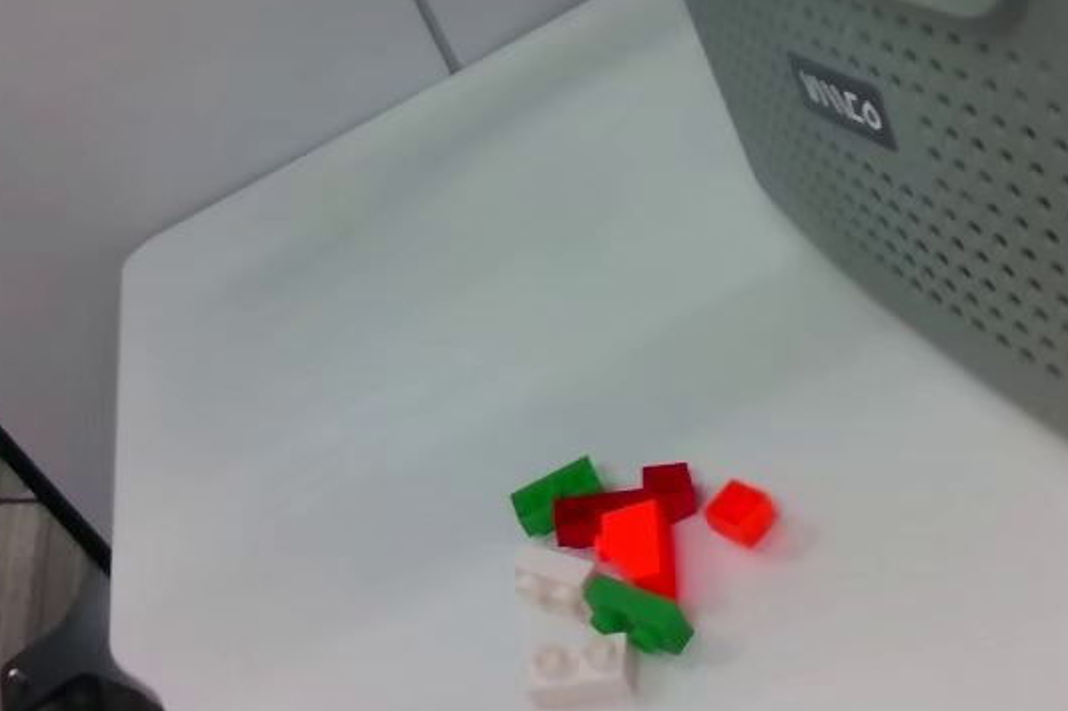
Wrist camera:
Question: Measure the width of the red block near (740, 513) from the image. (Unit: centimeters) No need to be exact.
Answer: Around 2 cm, I'd say.

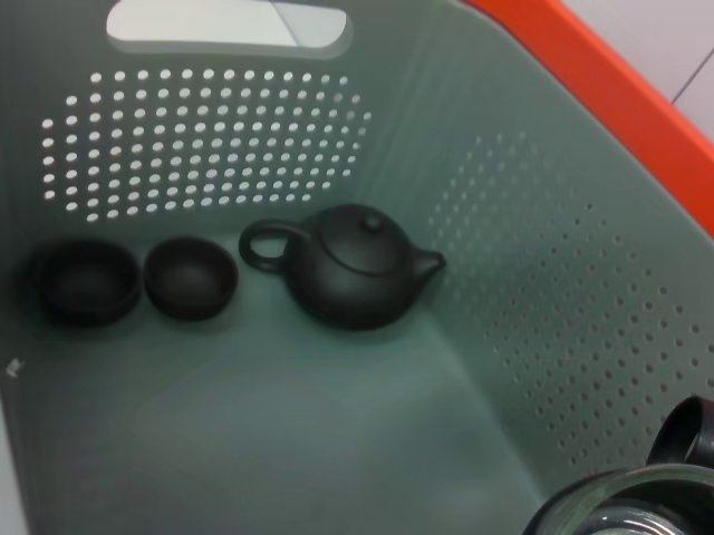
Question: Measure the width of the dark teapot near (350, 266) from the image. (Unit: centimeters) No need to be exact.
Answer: Around 8 cm, I'd say.

